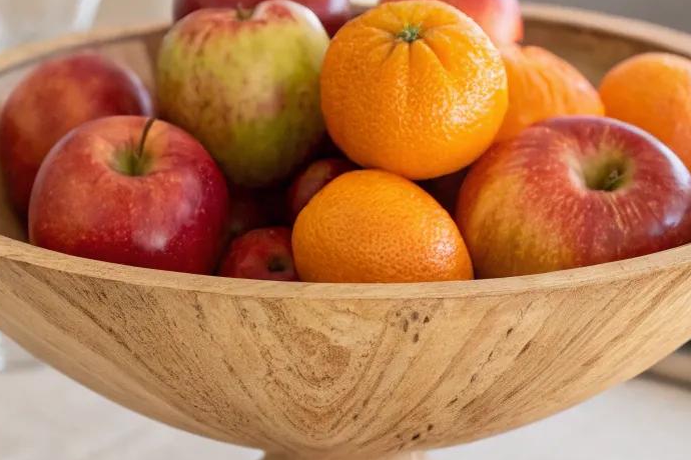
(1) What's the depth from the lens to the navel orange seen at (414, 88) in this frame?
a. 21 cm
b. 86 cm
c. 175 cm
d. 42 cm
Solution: b
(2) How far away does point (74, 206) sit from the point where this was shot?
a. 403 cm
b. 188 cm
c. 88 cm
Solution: c
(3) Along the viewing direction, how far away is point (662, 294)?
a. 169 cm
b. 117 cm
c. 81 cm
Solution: c
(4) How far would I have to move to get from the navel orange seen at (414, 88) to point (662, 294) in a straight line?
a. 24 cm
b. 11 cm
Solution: b
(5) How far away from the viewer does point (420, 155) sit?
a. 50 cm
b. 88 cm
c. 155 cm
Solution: b
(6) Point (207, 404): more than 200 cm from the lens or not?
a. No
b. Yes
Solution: a
